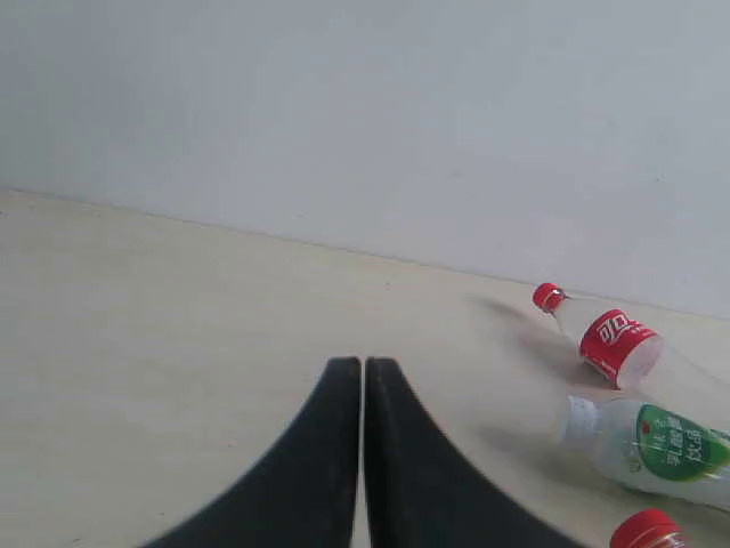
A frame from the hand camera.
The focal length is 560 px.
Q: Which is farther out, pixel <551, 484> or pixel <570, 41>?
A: Between pixel <551, 484> and pixel <570, 41>, the one lying at greater depth is pixel <570, 41>.
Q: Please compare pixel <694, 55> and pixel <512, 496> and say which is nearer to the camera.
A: Of pixel <694, 55> and pixel <512, 496>, the lower depth value goes to pixel <512, 496>.
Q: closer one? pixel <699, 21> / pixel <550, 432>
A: For pixel <699, 21> versus pixel <550, 432>, closer to the camera is pixel <550, 432>.
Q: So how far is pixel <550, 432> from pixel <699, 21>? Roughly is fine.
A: The estimated distance from pixel <699, 21> to pixel <550, 432> is 45 cm.
